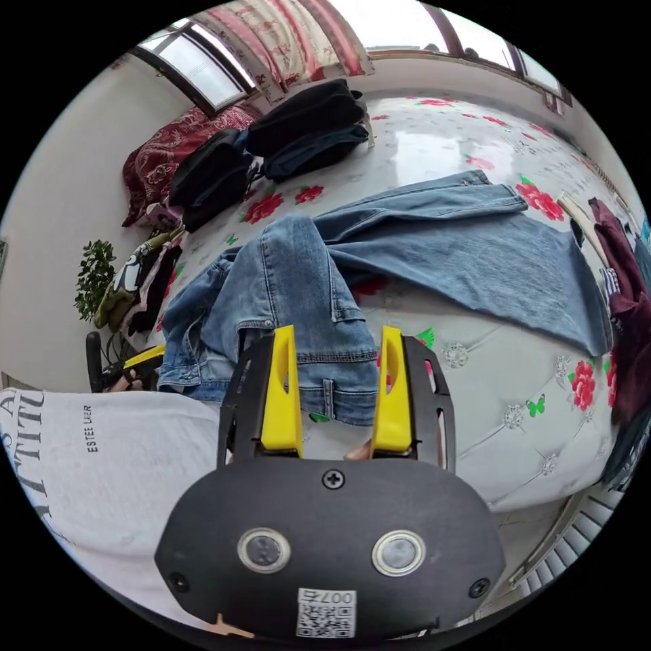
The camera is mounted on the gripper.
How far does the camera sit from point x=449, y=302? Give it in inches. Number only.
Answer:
8.7
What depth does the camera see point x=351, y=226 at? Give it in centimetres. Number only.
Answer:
28.4
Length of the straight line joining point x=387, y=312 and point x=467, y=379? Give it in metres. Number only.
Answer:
0.136
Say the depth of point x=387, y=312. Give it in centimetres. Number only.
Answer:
24.6
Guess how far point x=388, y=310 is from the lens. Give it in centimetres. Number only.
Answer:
24.5
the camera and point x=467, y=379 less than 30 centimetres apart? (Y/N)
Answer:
Y
